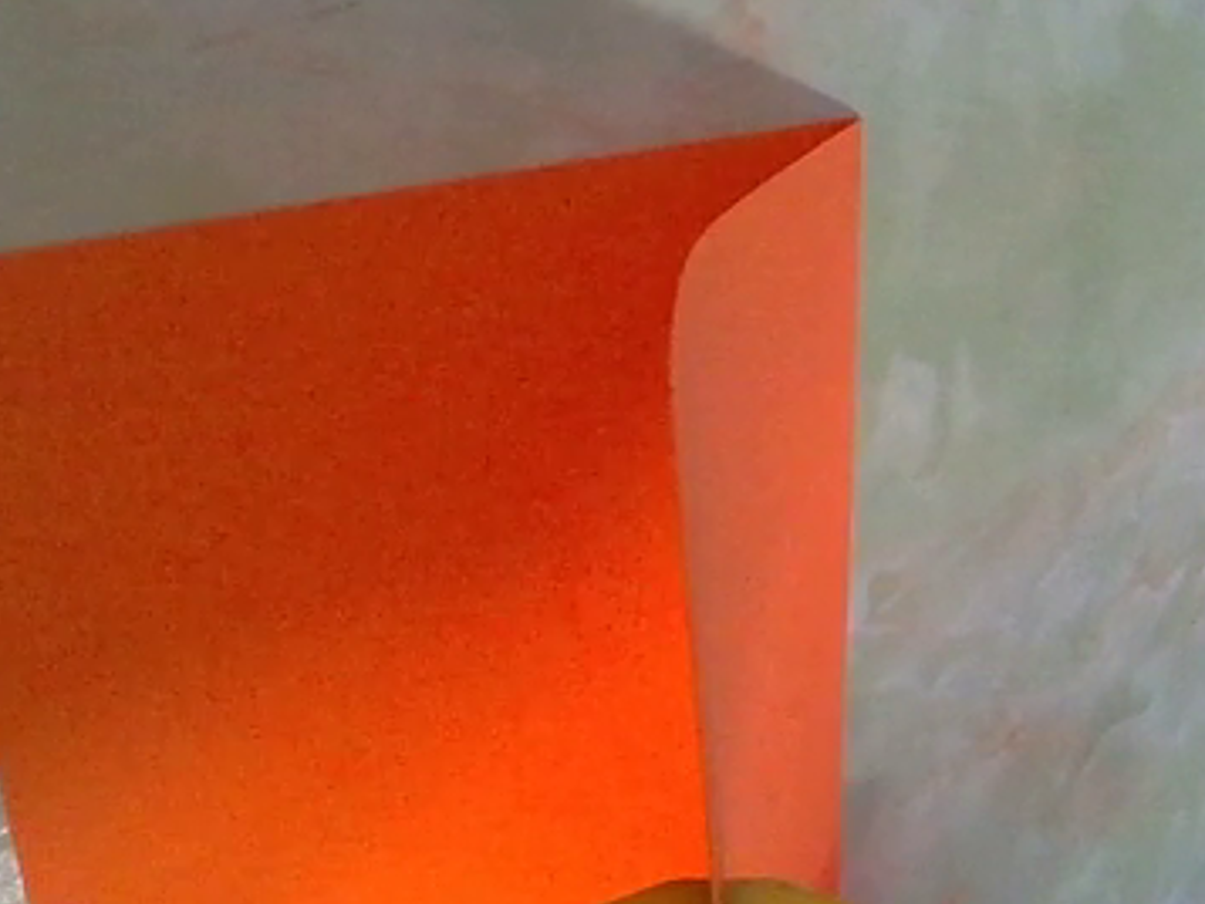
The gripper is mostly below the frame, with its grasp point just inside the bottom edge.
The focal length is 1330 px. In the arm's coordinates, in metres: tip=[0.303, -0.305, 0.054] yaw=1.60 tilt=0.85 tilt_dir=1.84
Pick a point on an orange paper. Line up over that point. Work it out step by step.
Orange paper: at (379, 524)
Spot straight below the gripper: (405, 686)
Gap right in the image ≈ -0.001 m
Gap up in the image ≈ 0.016 m
Image right, in the arm's axes = (cos(yaw), sin(yaw)) = (cos(1.60), sin(1.60)) = (-0.029, 1.000)
Image up, in the arm's axes = (-sin(yaw), cos(yaw)) = (-1.000, -0.029)
Move = gap right × image right + gap up × image up = -0.001 × (-0.029, 1.000) + 0.016 × (-1.000, -0.029) = (-0.016, -0.001) m
Goal = tip + move = (0.303, -0.305) + (-0.016, -0.001) = (0.287, -0.306) m
Distance to move = √((-0.016)² + (-0.001)²) = 0.016 m
Lined up to begin with (within 0.02 m)? 0.016 < 0.02, so yes
